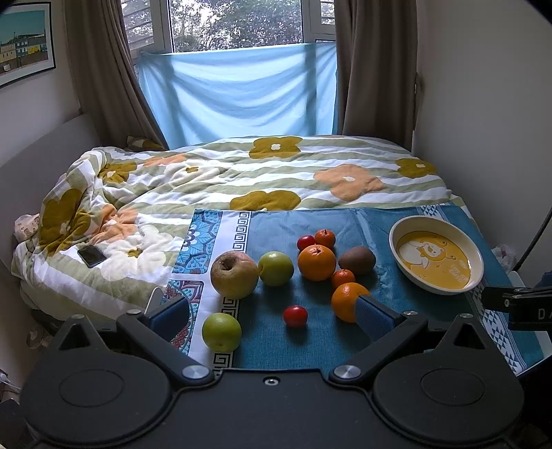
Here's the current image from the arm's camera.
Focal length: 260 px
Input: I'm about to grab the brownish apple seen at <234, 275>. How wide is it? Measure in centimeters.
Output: 7.3 cm
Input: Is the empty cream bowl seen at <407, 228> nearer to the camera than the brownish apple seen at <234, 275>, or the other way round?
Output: the brownish apple
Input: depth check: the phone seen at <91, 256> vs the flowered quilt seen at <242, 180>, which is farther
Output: the flowered quilt
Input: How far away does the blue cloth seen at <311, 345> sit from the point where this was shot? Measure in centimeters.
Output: 32.6 cm
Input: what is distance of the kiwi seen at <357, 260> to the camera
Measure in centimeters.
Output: 40.0 cm
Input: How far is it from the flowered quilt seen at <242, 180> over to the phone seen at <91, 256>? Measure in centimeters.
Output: 69.3 cm
